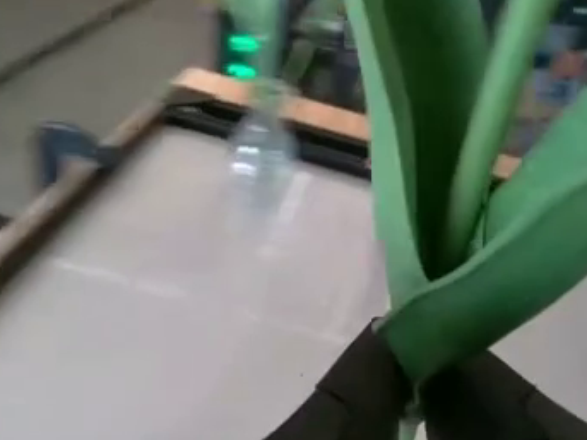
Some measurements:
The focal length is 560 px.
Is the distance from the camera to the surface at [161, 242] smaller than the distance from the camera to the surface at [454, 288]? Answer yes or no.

no

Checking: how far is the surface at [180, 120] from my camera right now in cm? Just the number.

76.4

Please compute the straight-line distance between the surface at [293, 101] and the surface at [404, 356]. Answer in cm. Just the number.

82.1

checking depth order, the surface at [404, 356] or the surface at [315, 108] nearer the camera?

surface at [404, 356]

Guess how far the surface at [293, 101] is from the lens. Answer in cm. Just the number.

88.1

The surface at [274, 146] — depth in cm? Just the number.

63.0

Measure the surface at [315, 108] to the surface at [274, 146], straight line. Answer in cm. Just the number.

26.5

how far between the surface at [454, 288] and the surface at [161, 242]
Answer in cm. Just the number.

52.8

